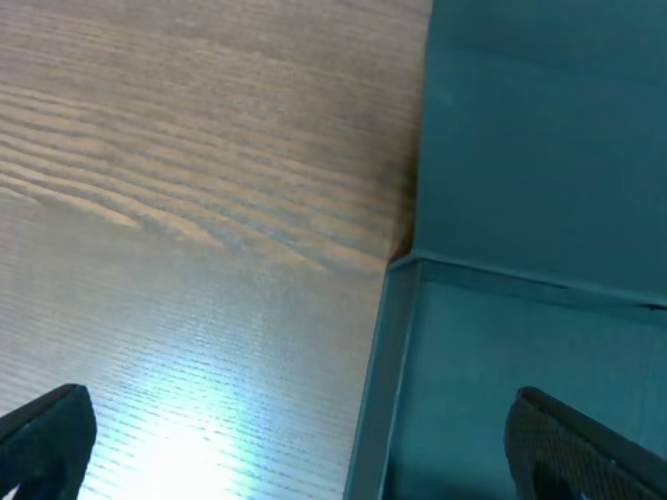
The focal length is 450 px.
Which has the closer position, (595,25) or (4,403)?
(4,403)

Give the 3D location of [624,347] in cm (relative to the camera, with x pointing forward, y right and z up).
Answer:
(31.3, 19.1, -6.5)

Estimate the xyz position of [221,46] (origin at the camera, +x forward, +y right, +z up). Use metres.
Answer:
(0.323, -0.082, 0.149)

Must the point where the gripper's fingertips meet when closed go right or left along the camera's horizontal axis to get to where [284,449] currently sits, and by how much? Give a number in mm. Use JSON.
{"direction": "left", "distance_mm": 24}

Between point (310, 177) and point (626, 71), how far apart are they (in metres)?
0.235

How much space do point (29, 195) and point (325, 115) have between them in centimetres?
21.9

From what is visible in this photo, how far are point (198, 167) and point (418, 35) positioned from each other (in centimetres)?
18.5

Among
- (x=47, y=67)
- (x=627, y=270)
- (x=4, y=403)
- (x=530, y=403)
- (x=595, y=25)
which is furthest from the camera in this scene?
(x=595, y=25)

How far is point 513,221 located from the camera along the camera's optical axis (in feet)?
0.816

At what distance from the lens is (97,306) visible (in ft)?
0.982

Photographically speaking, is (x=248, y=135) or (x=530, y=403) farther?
(x=248, y=135)

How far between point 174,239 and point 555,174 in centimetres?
24.4

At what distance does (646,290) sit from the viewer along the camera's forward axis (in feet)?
0.777

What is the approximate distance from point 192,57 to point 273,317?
7.74 inches

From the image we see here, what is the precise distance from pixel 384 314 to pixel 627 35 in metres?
0.265

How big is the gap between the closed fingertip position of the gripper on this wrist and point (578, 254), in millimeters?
203

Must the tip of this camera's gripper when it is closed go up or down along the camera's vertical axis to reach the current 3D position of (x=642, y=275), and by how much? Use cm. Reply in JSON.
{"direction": "up", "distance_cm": 2.1}

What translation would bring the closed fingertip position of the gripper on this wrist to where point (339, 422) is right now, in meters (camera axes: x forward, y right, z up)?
(0.205, 0.012, -0.081)

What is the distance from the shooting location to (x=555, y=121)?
0.971 feet

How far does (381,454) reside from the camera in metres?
0.236

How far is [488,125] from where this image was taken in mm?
287

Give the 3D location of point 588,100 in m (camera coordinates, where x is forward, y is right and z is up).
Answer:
(0.312, 0.168, 0.099)

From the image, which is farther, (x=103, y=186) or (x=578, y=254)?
(x=103, y=186)

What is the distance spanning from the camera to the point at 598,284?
0.235 meters

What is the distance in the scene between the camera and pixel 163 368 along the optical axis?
11.71 inches

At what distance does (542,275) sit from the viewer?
0.767ft

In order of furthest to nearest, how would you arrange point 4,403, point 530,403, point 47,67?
point 47,67 → point 4,403 → point 530,403
